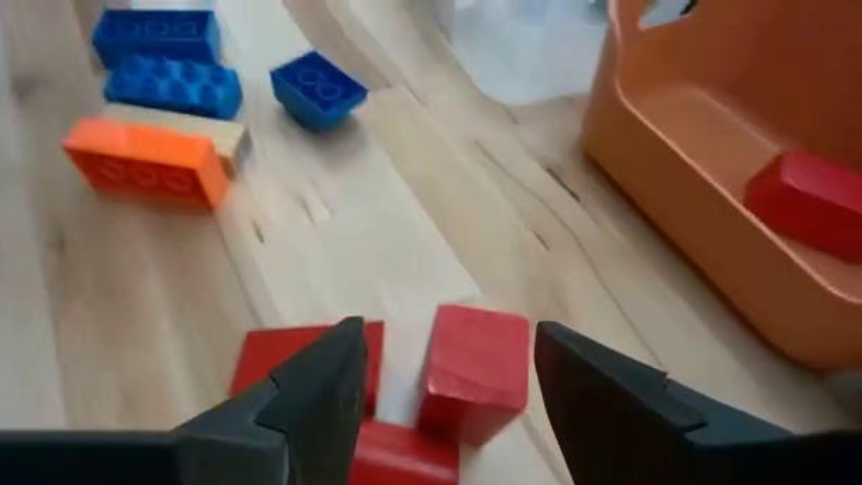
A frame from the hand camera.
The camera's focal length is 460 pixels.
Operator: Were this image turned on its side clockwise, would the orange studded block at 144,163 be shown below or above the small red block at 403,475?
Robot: Above.
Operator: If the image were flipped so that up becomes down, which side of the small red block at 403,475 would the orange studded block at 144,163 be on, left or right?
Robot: Left.
